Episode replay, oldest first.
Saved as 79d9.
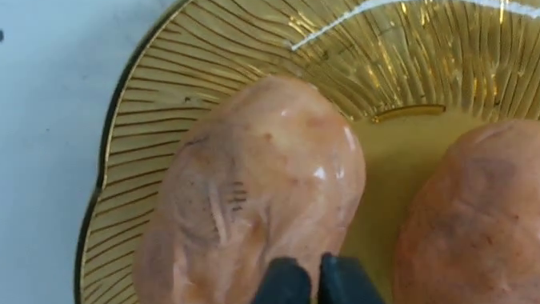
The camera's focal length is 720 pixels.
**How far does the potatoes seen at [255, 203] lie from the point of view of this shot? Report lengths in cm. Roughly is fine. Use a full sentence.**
From the lens, the potatoes seen at [255, 203] is about 20 centimeters away.

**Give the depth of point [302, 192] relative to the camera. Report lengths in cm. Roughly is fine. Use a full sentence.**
Point [302, 192] sits 20 centimeters from the camera.

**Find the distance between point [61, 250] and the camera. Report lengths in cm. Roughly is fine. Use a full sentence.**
Seen from the camera, point [61, 250] lies at a depth of 27 centimeters.

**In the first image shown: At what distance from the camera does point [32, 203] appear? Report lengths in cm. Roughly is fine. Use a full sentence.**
From the lens, point [32, 203] is about 27 centimeters away.

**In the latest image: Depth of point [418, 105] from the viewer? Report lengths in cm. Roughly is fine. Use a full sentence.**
Point [418, 105] sits 25 centimeters from the camera.

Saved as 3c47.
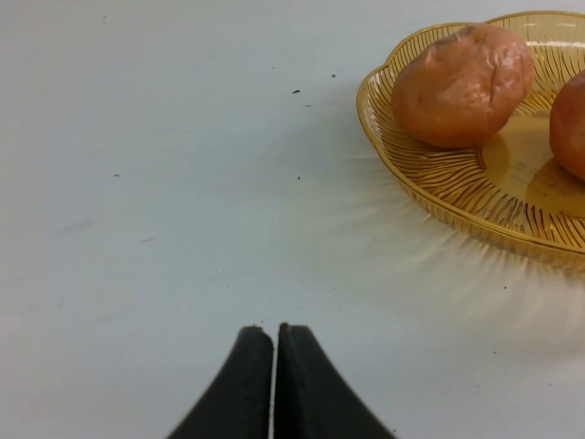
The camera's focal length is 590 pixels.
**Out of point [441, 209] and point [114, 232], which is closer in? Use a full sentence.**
Measured from the camera, the closer of point [441, 209] and point [114, 232] is point [441, 209].

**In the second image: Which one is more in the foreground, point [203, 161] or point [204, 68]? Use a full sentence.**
Out of point [203, 161] and point [204, 68], closest to the camera is point [203, 161].

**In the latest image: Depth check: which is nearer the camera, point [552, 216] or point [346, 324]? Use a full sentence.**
Of point [552, 216] and point [346, 324], the camera is closer to point [346, 324].

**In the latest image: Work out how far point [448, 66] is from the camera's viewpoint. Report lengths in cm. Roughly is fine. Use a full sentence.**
The estimated depth of point [448, 66] from the camera is 33 centimeters.

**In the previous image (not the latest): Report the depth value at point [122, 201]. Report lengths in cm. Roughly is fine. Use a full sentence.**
Seen from the camera, point [122, 201] lies at a depth of 23 centimeters.

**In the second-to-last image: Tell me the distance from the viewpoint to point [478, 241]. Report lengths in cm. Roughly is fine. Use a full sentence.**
From the lens, point [478, 241] is about 21 centimeters away.

